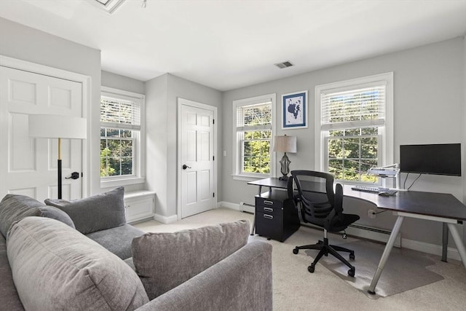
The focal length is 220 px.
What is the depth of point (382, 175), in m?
2.506
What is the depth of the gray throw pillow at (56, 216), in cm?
129.9
